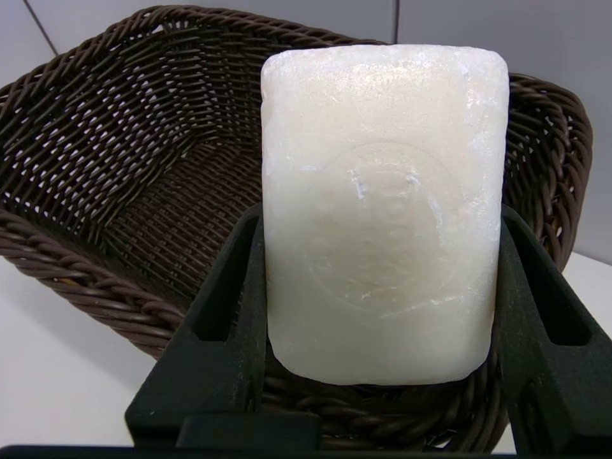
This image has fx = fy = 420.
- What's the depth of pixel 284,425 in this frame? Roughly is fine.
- 60 mm
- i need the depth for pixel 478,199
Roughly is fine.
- 96 mm
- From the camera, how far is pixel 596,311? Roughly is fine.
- 237 mm
